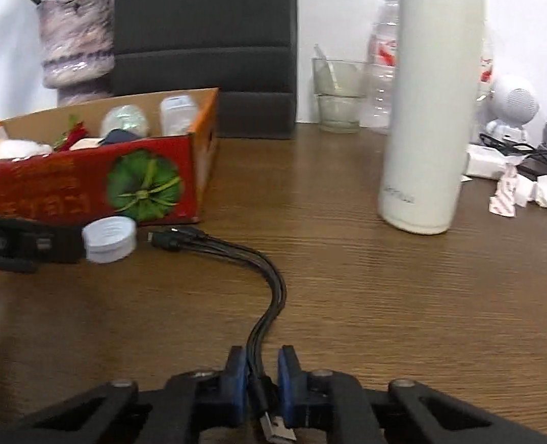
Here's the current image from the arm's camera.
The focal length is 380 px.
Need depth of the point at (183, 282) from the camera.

~21.8 cm

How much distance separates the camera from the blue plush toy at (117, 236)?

I can't find the blue plush toy in this picture.

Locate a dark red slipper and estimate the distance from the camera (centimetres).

I can't tell, because I don't see any dark red slipper.

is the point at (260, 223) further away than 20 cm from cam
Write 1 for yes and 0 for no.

1

